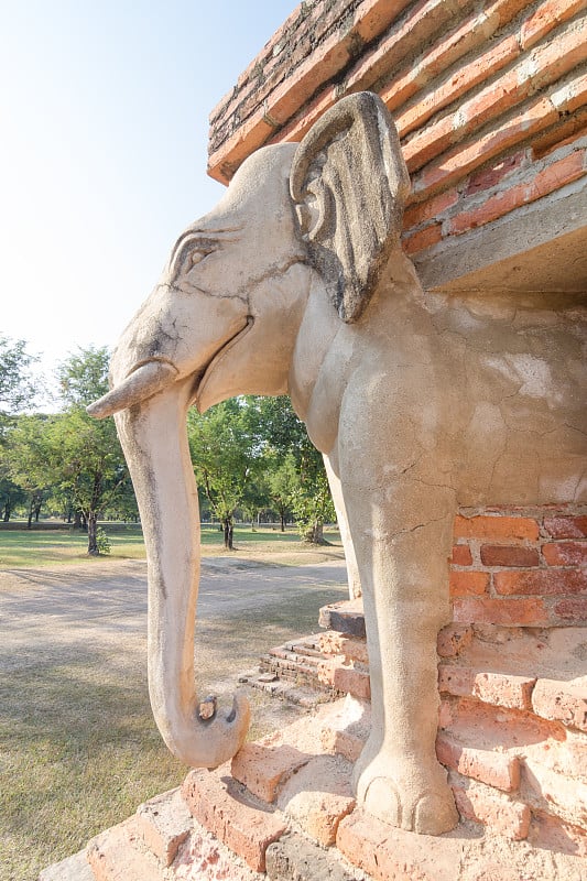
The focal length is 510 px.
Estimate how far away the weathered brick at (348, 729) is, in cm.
174.5
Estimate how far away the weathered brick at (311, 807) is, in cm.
153.9
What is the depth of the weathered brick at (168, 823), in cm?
174.6
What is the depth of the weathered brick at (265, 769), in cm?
173.1
